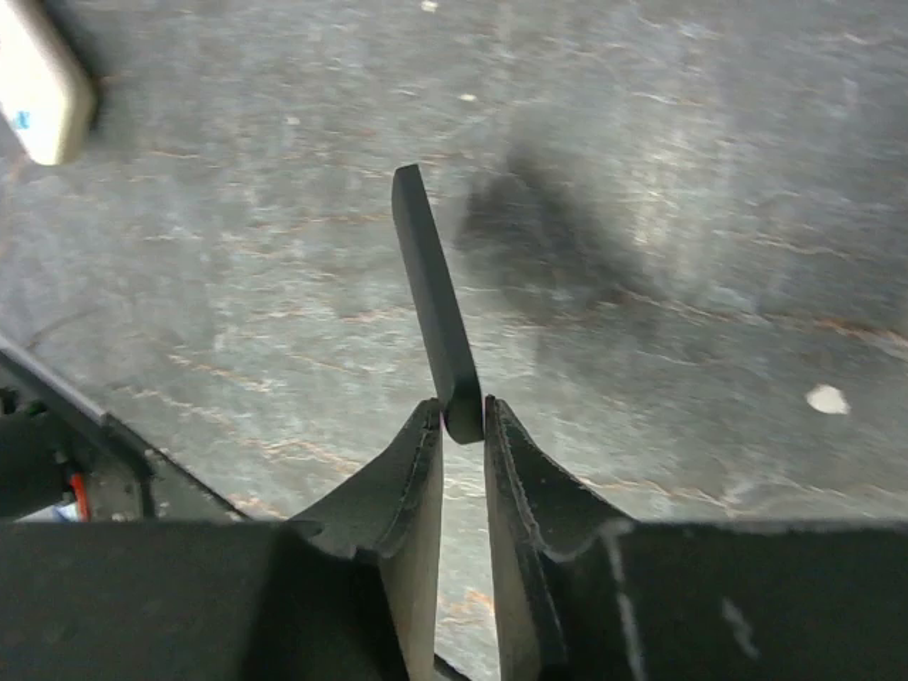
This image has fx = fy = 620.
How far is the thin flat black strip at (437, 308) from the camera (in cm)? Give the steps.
Real span: about 6.7 cm
Edge pixels: (403, 168), (471, 442)
Span in pixels = sqrt((471 - 403)^2 + (442 - 168)^2) = 282 px
Depth = focal length * real span / span in pixels = 620 * 6.7 / 282 = 14.7 cm
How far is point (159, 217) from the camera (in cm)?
26.3
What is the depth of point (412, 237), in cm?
14.3
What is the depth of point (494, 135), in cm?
15.9
